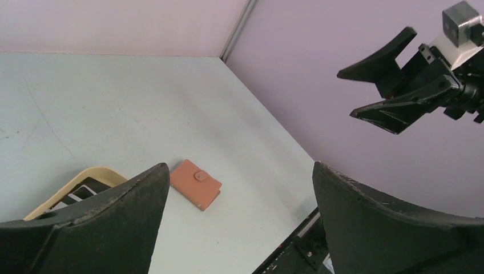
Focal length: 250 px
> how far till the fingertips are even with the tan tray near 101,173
151 mm
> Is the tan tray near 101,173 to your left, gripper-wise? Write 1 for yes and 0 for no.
1
